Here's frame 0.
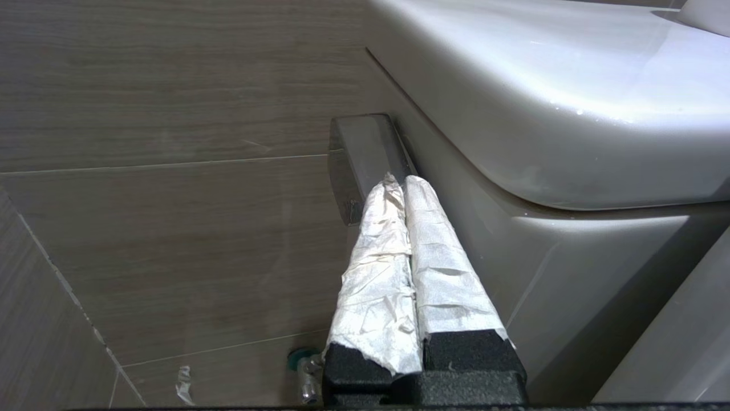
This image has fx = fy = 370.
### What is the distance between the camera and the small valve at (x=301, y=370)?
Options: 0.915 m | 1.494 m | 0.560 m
0.560 m

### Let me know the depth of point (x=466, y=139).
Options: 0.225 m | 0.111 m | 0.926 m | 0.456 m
0.111 m

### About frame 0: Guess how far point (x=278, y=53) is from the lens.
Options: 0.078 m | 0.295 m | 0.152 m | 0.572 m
0.295 m

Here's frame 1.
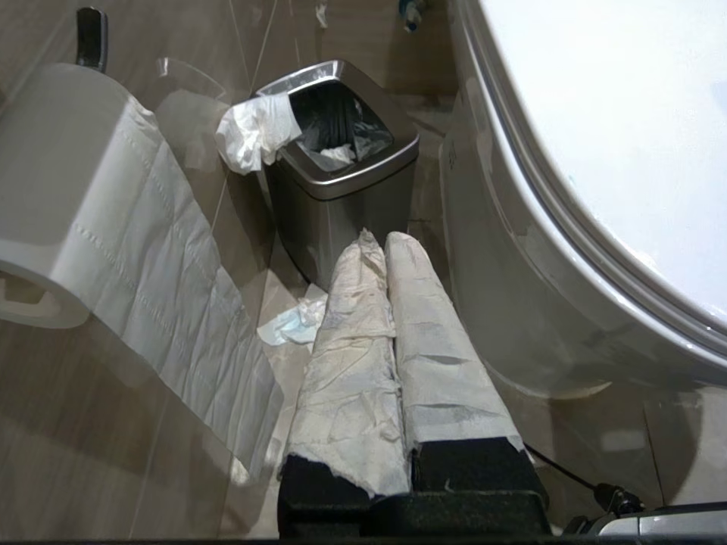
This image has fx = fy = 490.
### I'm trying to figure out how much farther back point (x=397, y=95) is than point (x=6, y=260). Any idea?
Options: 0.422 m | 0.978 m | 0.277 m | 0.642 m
0.978 m

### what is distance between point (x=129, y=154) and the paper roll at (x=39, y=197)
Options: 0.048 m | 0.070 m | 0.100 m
0.048 m

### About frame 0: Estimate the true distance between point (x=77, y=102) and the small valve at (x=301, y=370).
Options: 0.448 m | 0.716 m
0.448 m

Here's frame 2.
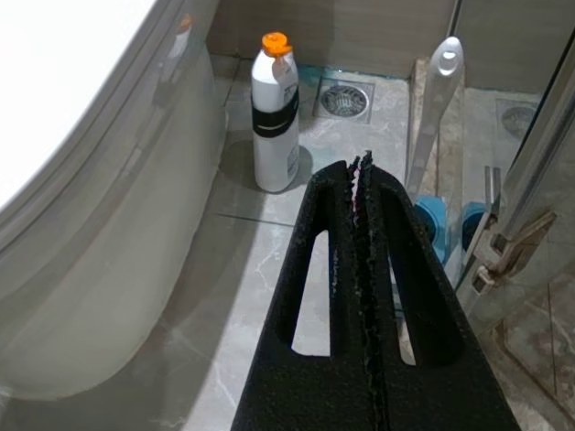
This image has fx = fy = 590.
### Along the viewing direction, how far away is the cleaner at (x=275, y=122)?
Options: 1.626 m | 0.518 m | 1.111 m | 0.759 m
0.759 m

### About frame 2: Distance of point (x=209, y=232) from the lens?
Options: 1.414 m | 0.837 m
0.837 m

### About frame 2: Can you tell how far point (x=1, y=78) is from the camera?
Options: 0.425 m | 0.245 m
0.425 m

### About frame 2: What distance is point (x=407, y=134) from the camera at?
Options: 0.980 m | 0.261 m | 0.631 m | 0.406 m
0.980 m

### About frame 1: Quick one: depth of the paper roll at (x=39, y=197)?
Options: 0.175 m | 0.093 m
0.175 m

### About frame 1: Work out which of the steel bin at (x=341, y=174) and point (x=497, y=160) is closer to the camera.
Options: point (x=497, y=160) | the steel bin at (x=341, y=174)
point (x=497, y=160)

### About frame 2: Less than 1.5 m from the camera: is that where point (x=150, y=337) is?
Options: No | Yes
Yes

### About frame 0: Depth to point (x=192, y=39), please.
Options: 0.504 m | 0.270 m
0.270 m

